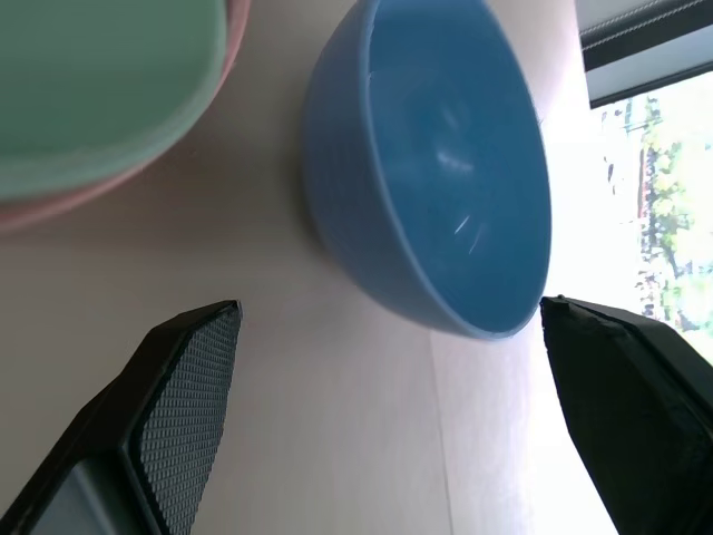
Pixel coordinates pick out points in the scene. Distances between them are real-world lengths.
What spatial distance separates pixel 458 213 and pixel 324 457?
0.434ft

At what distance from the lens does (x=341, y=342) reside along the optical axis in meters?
0.177

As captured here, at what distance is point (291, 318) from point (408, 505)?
0.368 feet

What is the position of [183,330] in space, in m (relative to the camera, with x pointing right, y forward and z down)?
(-0.029, 0.076, 0.011)

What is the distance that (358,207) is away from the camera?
0.123 m

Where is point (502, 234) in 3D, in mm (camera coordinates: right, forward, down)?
(76, 220, -17)

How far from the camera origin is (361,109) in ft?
0.369

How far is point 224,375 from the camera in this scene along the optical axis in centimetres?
9.2

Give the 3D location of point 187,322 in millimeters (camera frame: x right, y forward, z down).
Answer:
(-30, 81, 10)

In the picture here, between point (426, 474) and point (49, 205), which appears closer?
point (49, 205)

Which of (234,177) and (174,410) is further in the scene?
(234,177)

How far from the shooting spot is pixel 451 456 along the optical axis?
23.4 cm

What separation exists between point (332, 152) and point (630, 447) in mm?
94

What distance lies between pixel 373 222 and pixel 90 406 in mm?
79

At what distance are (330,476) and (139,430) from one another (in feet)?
0.399

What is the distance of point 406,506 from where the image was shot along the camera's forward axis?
0.652 feet

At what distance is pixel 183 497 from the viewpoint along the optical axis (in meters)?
0.069

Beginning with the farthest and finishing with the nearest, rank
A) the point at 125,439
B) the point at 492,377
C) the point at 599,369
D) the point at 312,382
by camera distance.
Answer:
the point at 492,377 > the point at 312,382 > the point at 599,369 > the point at 125,439

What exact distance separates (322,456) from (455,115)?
0.168 meters

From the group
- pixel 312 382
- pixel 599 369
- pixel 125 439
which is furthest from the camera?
pixel 312 382

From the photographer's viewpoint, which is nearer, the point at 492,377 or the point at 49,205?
the point at 49,205

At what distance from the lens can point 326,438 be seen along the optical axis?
165mm

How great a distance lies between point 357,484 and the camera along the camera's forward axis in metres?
0.175
